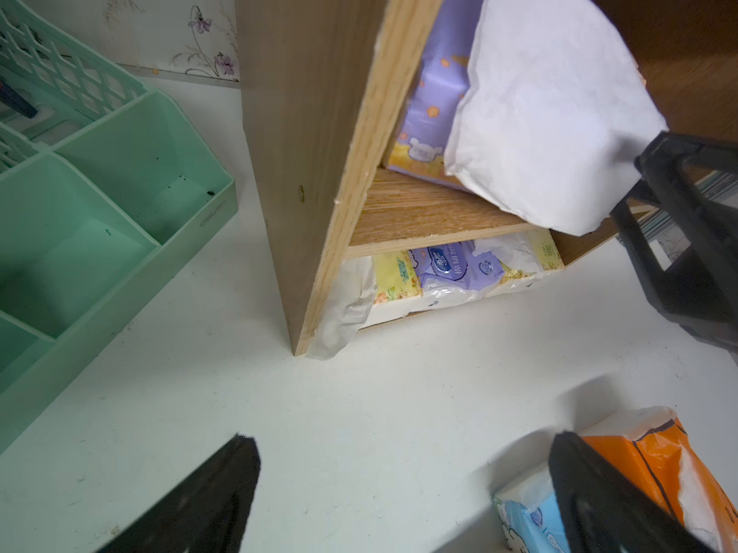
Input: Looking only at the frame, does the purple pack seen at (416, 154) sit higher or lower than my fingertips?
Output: higher
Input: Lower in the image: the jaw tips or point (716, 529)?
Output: point (716, 529)
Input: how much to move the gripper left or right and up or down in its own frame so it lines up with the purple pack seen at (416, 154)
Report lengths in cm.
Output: 0.5 to the right, 6.7 up
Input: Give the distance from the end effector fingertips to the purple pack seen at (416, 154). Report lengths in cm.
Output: 12.4
